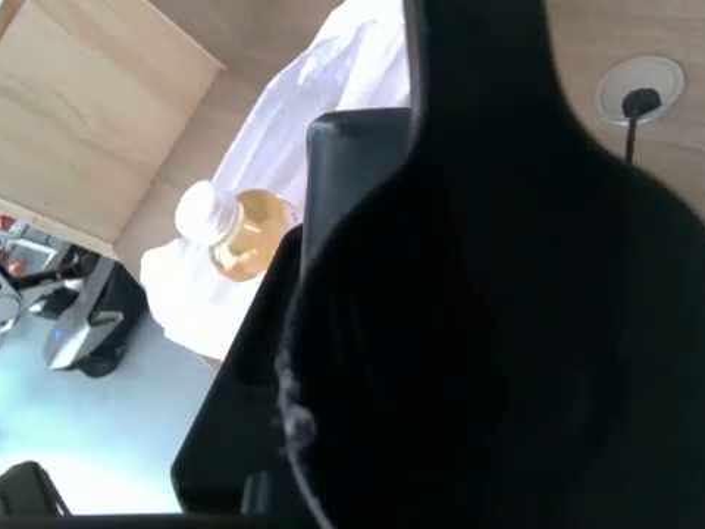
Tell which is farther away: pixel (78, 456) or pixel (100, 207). Pixel (78, 456), it's more distant.
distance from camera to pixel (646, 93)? It's roughly 376 millimeters from the lens.
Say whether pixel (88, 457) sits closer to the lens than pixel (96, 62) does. no
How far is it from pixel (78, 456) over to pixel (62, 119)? Straight line: 1544 millimeters.
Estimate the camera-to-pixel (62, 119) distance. It's about 642 millimeters away.
